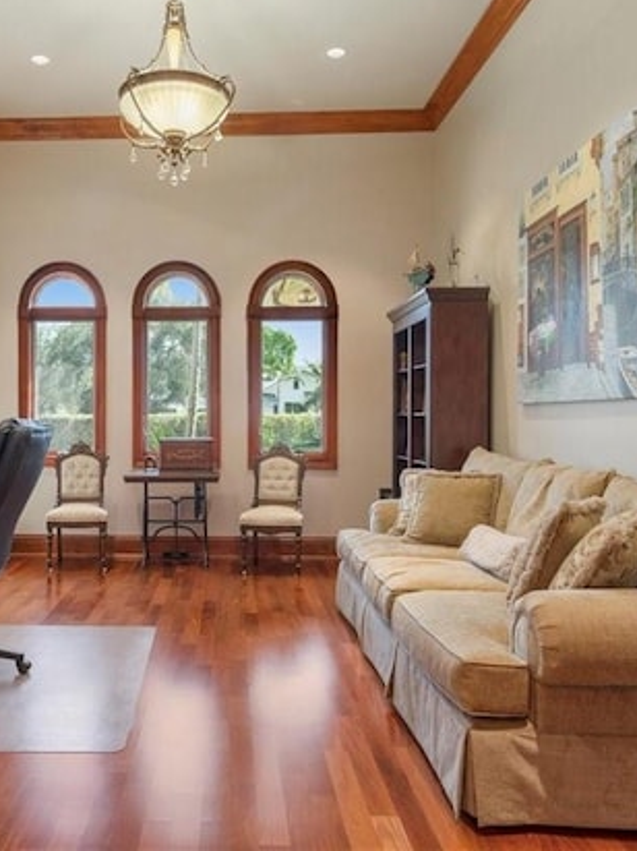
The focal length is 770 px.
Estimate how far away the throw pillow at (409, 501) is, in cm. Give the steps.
Endpoints: (414, 468), (396, 535)
True size ~ 39.8 cm
Size in pixels = sqrt((414 - 396)**2 + (535 - 468)**2) = 69 px
Distance = focal length * true size / size in pixels = 770 * 39.8 / 69 = 444.1 cm
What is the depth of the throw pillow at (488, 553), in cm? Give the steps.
Endpoints: (464, 539), (515, 560)
True size ~ 26.0 cm
Size in pixels = sqrt((515 - 464)**2 + (560 - 539)**2) = 55 px
Distance = focal length * true size / size in pixels = 770 * 26.0 / 55 = 364.0 cm
